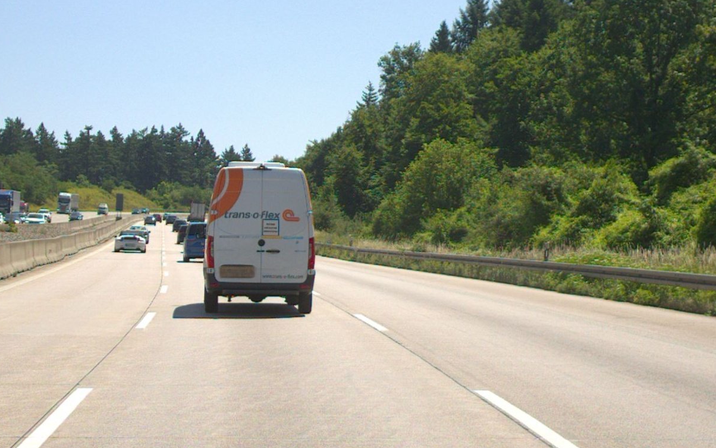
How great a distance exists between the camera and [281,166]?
34.6 metres

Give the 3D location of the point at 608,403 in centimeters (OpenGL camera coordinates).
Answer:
(226, -160, -1841)

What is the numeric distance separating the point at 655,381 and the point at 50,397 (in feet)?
21.4

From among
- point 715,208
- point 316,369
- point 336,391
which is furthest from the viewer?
point 715,208

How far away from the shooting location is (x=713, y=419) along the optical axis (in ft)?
54.9

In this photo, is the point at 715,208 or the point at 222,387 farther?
the point at 715,208

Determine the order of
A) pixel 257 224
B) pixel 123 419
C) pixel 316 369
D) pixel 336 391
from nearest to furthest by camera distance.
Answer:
pixel 123 419 < pixel 336 391 < pixel 316 369 < pixel 257 224

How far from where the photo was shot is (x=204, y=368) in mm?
22308

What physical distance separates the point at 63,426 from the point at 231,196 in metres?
18.8

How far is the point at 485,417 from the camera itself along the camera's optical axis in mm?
16775

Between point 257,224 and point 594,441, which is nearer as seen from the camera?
point 594,441

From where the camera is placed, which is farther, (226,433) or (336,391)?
(336,391)

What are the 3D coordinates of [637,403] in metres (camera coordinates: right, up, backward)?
(2.51, -1.60, -18.35)

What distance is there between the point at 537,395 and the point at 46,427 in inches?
215

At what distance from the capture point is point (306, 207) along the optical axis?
34607mm

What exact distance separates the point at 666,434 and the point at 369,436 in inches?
91.5

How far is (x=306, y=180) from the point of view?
1365 inches

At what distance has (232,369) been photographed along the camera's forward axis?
22.2 meters

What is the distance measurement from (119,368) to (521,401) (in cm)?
543

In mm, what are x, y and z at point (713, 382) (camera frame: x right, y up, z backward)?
(3633, -1611, -20920)

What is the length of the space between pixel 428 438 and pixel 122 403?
143 inches

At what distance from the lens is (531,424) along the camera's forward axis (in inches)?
637

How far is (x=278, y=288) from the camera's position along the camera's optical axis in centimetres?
3447
